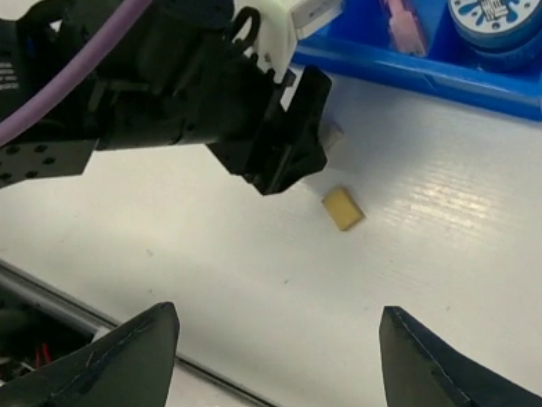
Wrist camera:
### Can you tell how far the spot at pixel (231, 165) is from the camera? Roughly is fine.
41 cm.

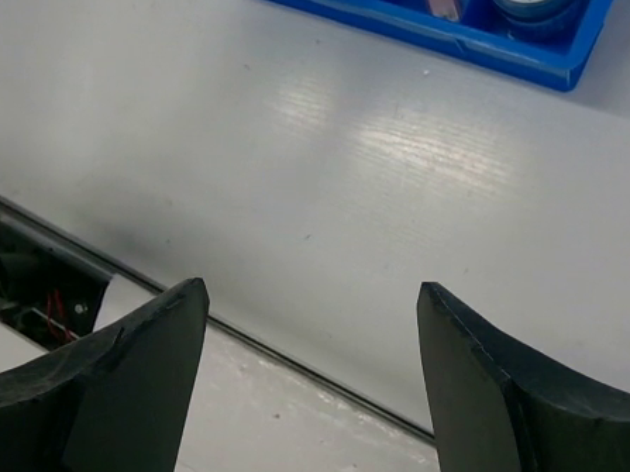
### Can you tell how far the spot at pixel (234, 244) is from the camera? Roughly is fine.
54 cm.

